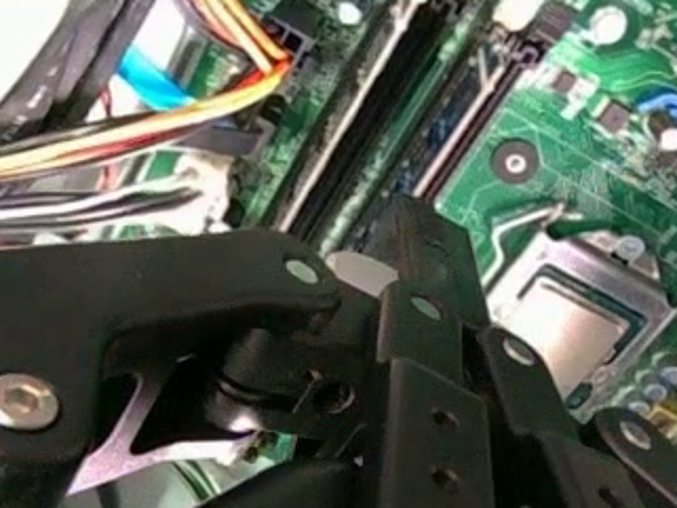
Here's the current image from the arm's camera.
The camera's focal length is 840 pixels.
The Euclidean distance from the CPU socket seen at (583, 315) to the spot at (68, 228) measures 13.4 centimeters.
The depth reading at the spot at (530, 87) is 20.3 centimeters.
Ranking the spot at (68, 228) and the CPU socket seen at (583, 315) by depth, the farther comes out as the CPU socket seen at (583, 315).
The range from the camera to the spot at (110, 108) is 19.6 centimeters.
